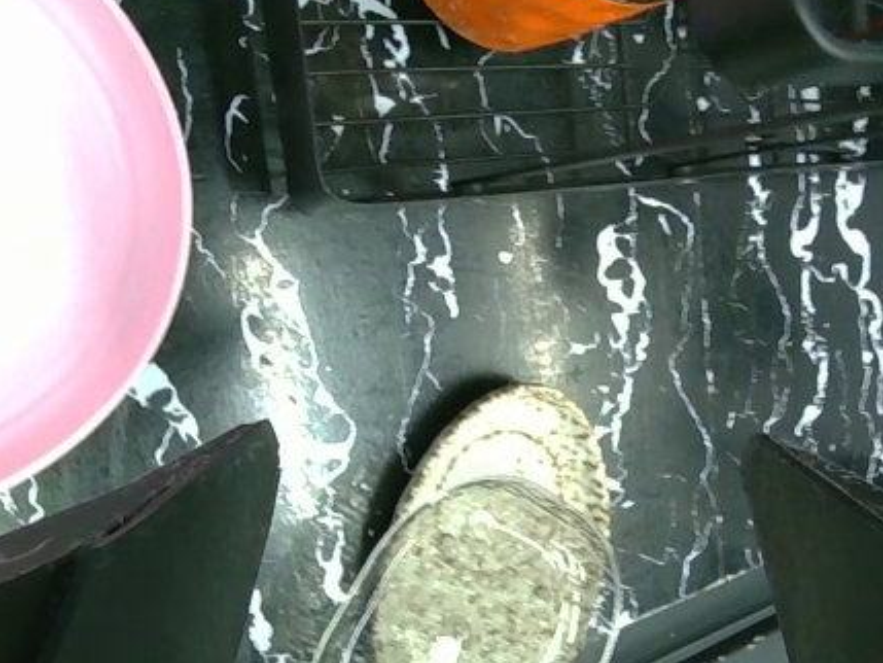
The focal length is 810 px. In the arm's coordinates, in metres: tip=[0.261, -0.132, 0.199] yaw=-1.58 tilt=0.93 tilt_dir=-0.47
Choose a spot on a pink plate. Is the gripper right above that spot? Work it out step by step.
Pink plate: at (25, 165)
Going straight down, the gripper lands at: (273, 362)
Gap right in the image ≈ -0.081 m
Gap up in the image ≈ 0.067 m
Image right, in the arm's axes = (cos(yaw), sin(yaw)) = (cos(-1.58), sin(-1.58)) = (-0.009, -1.000)
Image up, in the arm's axes = (-sin(yaw), cos(yaw)) = (1.000, -0.009)
Move = gap right · image right + gap up · image up = -0.081 · (-0.009, -1.000) + 0.067 · (1.000, -0.009) = (0.068, 0.080) m
Goal = tip + move = (0.261, -0.132) + (0.068, 0.080) = (0.329, -0.052) m
Length of the move = √(0.068² + 0.080²) = 0.105 m
Lined up (within 0.02 m)? 0.105 ≥ 0.02, so no
